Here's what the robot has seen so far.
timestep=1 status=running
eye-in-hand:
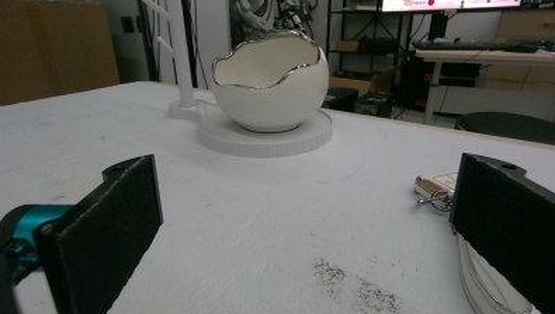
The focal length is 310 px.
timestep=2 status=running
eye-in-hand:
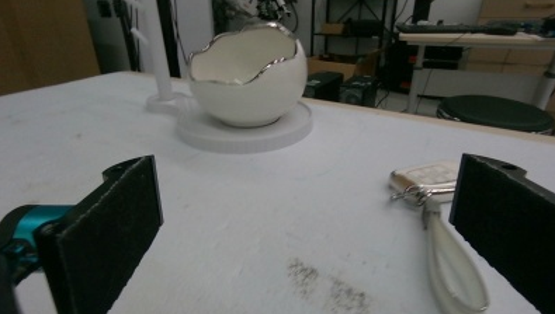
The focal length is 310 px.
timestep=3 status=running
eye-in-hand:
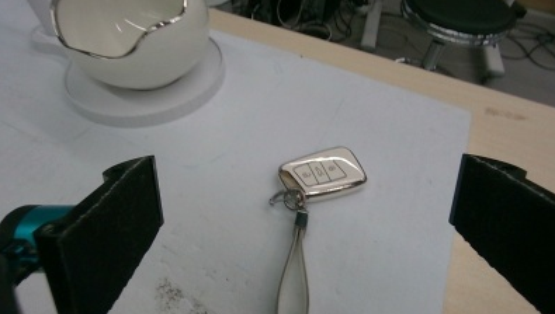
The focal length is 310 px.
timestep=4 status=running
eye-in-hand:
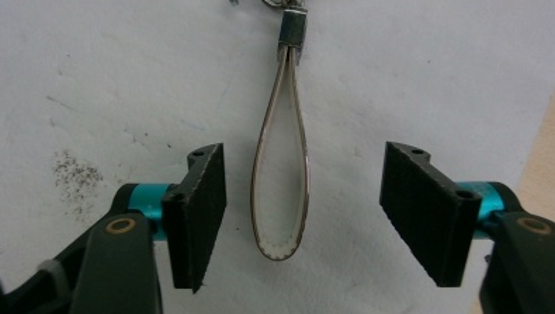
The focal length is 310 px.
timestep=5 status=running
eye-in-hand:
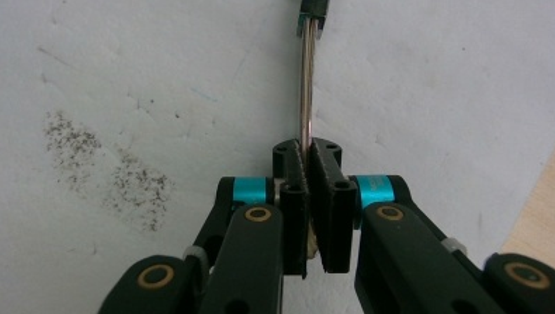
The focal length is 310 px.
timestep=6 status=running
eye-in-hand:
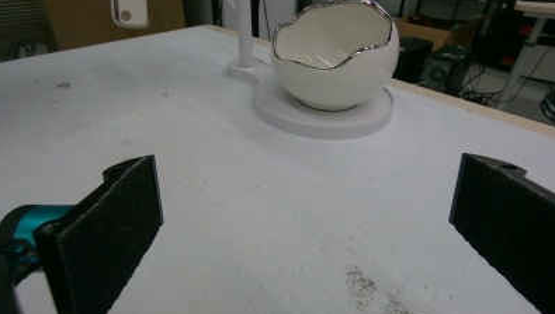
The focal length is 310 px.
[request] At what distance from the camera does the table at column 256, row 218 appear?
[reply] 22.5 centimeters
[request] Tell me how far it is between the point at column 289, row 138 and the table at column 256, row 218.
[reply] 11.4 centimeters
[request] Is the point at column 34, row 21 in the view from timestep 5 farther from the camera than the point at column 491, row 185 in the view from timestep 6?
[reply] Yes
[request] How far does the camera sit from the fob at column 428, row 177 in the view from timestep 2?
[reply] 24.5 centimeters
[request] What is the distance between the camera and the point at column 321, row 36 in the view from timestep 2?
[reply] 316.4 centimeters
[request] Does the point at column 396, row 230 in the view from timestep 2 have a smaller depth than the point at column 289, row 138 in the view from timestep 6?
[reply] Yes
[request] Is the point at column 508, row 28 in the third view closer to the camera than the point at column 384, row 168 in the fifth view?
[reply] No
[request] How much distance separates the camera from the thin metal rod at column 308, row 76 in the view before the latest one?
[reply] 10.6 centimeters
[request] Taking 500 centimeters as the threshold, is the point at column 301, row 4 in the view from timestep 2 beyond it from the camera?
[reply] No
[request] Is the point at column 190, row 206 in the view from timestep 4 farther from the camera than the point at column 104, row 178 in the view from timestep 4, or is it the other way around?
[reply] The point at column 104, row 178 in the view from timestep 4
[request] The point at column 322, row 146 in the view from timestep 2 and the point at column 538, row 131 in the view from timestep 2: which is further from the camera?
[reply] The point at column 538, row 131 in the view from timestep 2
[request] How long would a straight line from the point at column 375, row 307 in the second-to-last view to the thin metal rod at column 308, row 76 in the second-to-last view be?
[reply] 7.3 centimeters
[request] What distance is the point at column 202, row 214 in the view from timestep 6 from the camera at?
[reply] 22.6 centimeters
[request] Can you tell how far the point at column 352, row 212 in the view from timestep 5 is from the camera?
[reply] 7.3 centimeters
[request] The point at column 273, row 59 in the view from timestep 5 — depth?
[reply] 11.0 centimeters
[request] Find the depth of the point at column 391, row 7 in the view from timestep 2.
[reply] 286.4 centimeters
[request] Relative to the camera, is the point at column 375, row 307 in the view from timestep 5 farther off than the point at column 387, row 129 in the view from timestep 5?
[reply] No
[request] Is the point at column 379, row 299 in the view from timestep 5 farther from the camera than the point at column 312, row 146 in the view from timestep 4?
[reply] No
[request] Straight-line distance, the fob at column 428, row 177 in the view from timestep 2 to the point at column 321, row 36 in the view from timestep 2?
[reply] 319.8 centimeters
